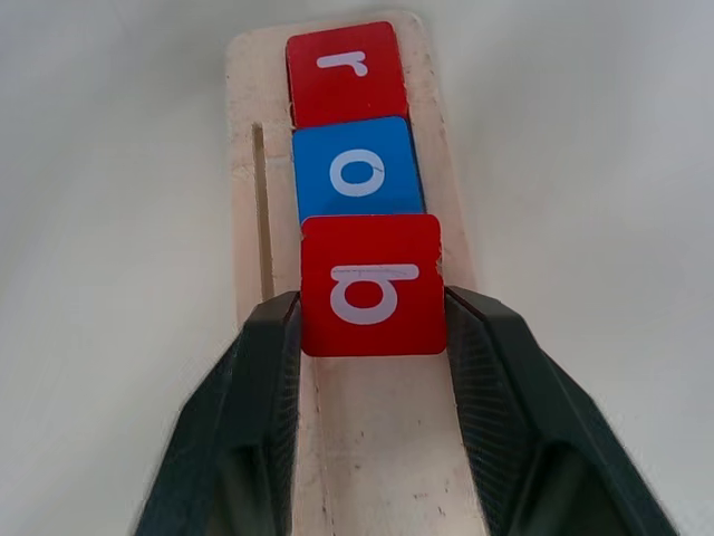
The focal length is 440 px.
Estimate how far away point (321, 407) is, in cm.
10.4
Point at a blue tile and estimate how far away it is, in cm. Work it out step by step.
Location: (355, 168)
Edge pixels: (296, 174), (415, 164)
Apparent size = sqrt((415 - 296)**2 + (174 - 164)**2) = 119 px
Actual size ~ 3.0 cm
Depth = focal length * actual size / apparent size = 440 * 3.0 / 119 = 11.1 cm
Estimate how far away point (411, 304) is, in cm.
9.4
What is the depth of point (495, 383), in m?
0.067
